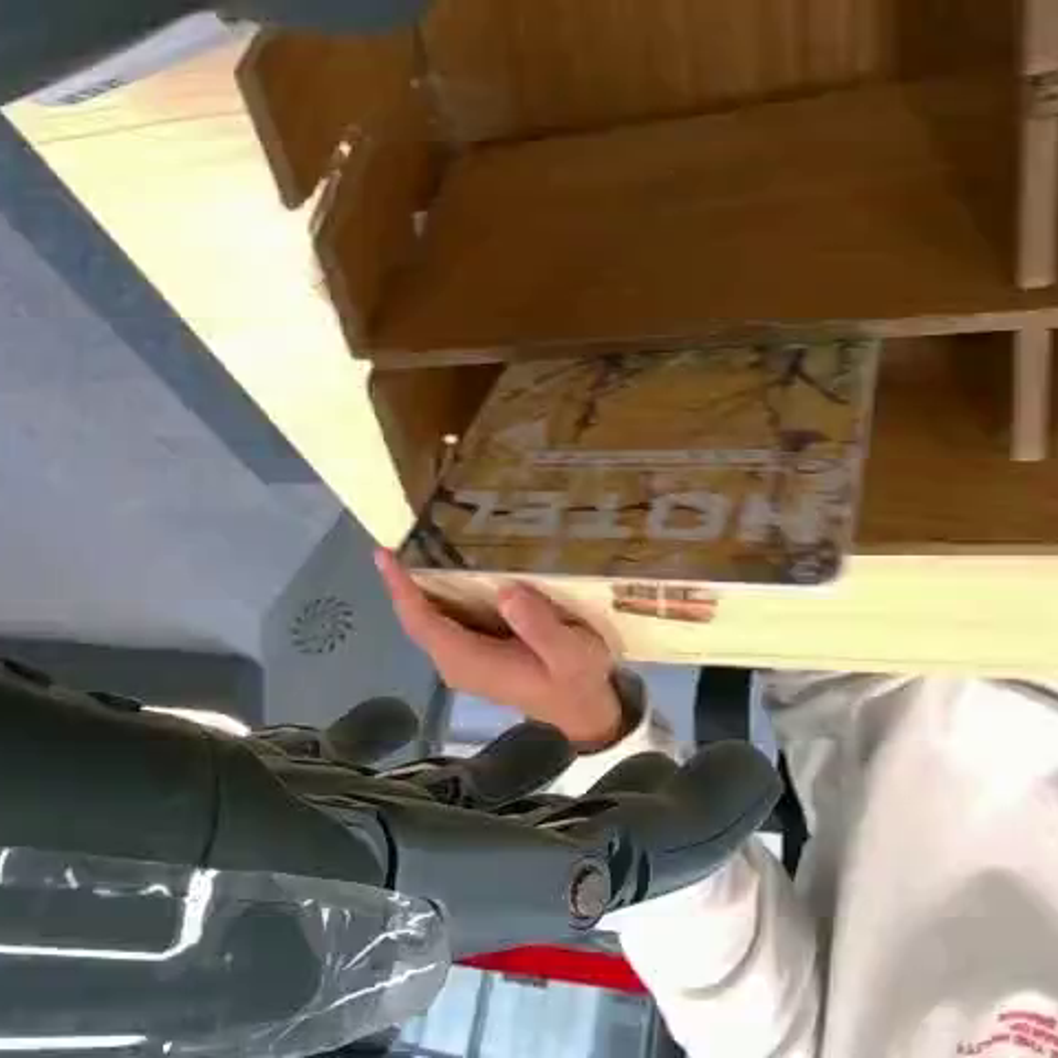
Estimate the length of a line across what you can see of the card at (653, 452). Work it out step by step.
True size ≈ 5.4 cm
Endpoints: (457, 445), (860, 461)
Apparent size = √((860 − 457)² + (461 − 445)²) = 403 px
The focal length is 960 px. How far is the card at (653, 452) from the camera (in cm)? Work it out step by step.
Distance from the camera = focal length × true size ÷ apparent size = 960 × 5.4 ÷ 403 = 12.9 cm
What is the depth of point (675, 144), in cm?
15.9
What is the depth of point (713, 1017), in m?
0.715
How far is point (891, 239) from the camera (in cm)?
13.2
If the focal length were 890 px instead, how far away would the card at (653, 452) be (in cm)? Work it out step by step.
Distance from the camera = focal length × true size ÷ apparent size = 890 × 5.4 ÷ 403 = 11.9 cm
